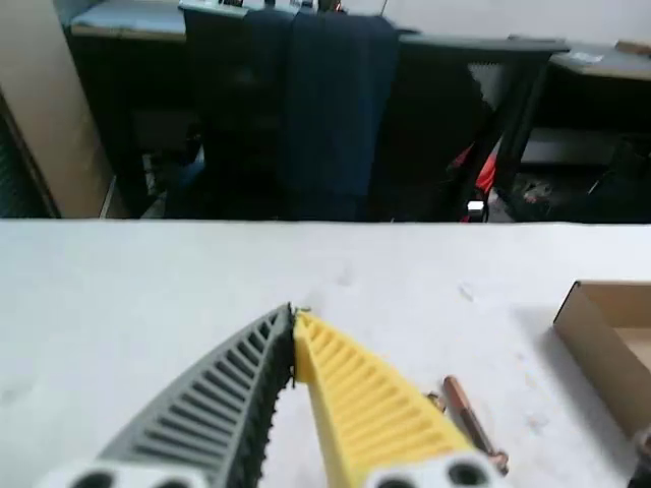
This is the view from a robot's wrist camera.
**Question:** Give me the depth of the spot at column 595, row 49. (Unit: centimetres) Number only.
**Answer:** 185.4

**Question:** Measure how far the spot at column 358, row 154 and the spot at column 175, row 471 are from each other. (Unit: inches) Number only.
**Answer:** 17.4

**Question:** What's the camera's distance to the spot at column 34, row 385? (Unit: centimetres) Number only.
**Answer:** 29.0

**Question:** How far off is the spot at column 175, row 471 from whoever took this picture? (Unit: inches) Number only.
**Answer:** 2.9

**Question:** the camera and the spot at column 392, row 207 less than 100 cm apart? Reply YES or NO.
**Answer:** YES

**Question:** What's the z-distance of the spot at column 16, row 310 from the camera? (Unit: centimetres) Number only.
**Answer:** 34.4

